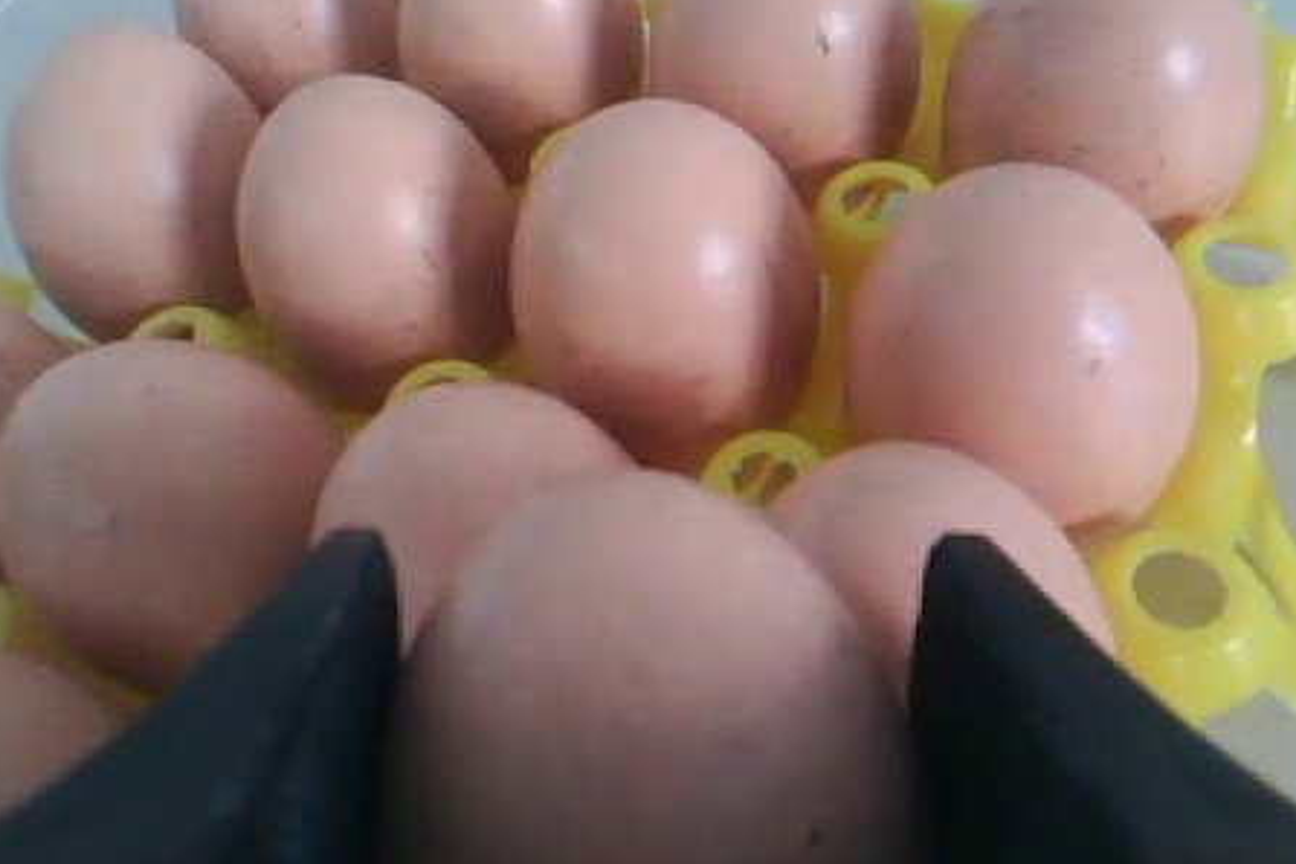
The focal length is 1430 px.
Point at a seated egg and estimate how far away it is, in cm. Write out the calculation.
Location: (668, 271)
Opposite edges: (531, 177), (803, 375)
Apparent size = sqrt((803 - 531)^2 + (375 - 177)^2) = 336 px
Physical size: about 4.3 cm
Distance = focal length * physical size / apparent size = 1430 * 4.3 / 336 = 18.3 cm
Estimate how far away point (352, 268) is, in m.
0.193
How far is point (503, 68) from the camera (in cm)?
21.8
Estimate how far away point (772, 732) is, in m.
0.093
